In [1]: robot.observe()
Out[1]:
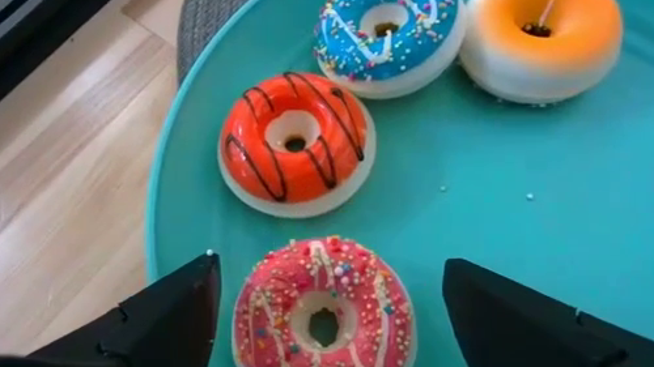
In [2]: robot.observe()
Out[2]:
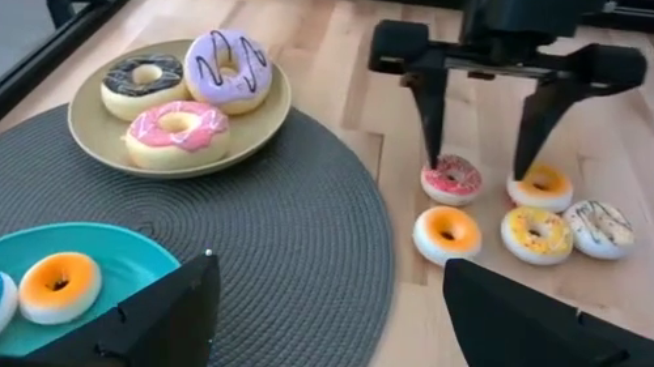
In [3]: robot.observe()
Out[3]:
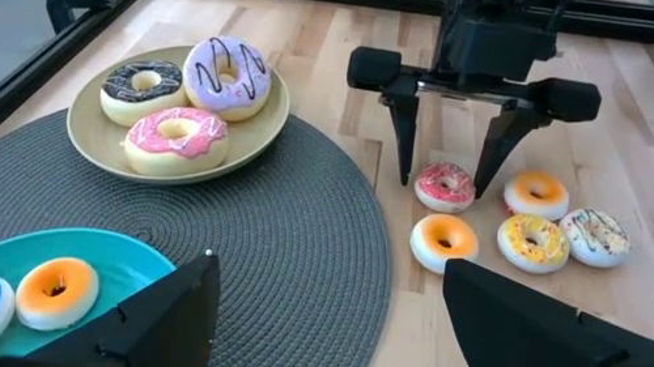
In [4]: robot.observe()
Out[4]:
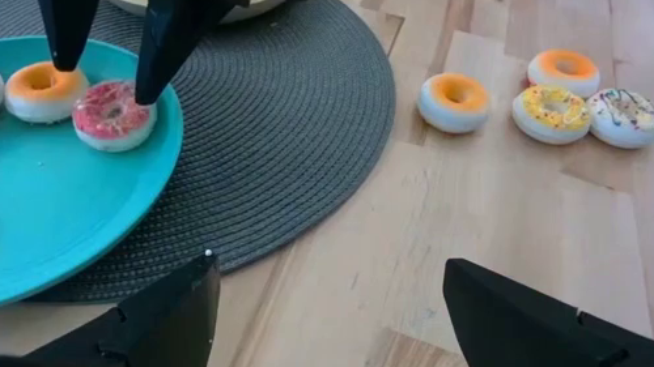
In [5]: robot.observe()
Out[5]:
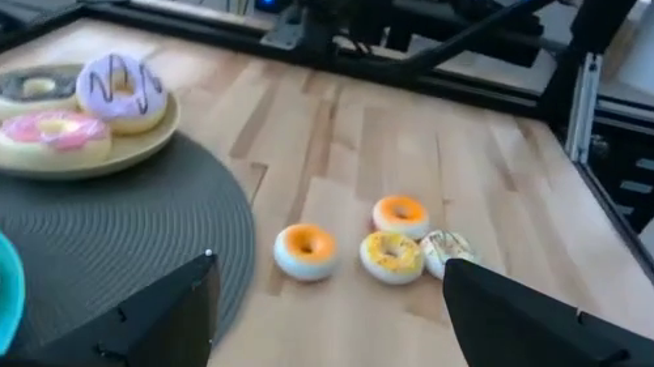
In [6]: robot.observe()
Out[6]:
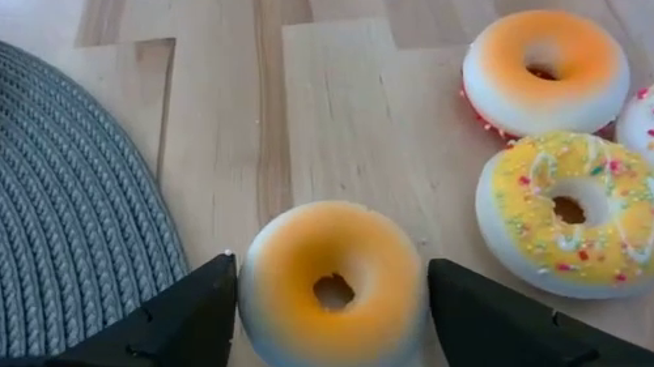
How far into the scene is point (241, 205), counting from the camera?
5.2 in
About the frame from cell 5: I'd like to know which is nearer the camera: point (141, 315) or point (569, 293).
Point (141, 315)
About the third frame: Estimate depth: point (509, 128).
13.1 in
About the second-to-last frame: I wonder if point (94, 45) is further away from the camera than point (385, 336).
Yes
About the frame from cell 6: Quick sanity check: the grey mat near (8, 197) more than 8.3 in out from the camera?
No
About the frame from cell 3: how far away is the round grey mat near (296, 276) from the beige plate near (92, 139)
8.6 in
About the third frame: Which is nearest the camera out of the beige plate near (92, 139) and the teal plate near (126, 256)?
The teal plate
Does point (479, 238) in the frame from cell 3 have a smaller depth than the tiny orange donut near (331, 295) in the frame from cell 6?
No
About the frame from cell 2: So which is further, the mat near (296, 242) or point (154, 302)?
The mat near (296, 242)
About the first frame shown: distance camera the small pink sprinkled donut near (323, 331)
4.5 in
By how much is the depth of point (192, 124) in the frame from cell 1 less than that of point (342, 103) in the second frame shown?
11.8 in
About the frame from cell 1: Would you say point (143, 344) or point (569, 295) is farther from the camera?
Point (569, 295)
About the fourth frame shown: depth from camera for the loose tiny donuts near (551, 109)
11.9 in
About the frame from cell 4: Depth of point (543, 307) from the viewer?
3.2 in
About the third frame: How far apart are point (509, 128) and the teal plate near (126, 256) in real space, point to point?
11.6 in
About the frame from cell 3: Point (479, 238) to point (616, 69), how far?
13.7 in
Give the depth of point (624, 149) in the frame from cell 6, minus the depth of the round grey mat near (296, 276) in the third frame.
-6.9 in
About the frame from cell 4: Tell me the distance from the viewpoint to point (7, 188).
8.8 in
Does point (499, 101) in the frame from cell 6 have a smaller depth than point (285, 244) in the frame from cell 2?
Yes
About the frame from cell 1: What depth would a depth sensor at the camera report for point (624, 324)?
4.6 in
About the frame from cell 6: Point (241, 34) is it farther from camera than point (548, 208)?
Yes
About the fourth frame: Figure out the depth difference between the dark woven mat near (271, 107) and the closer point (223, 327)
3.8 in
